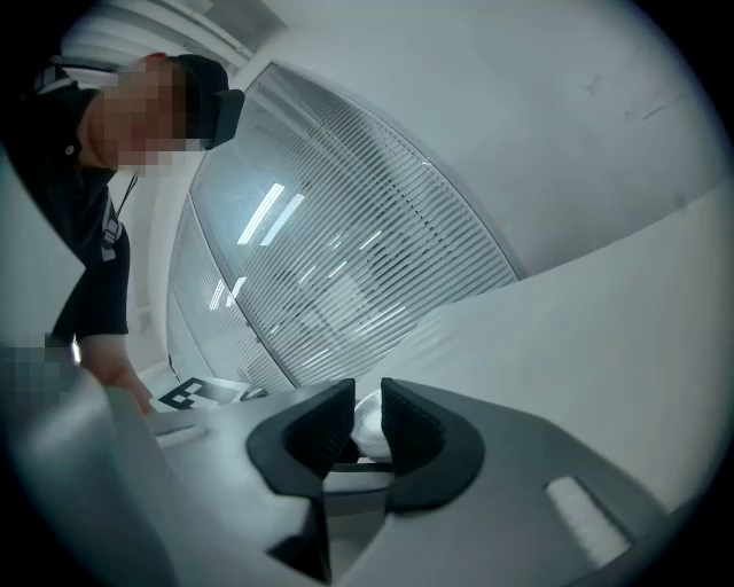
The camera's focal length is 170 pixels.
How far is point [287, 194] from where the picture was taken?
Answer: 65.3 centimetres
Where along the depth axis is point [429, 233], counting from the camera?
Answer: 53.1 centimetres
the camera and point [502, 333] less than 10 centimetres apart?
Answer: no
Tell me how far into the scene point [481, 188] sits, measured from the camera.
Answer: 43.8 centimetres
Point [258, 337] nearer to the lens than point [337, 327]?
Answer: no
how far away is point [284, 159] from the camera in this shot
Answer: 62.5 centimetres
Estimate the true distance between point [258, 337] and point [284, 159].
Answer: 91.8 centimetres
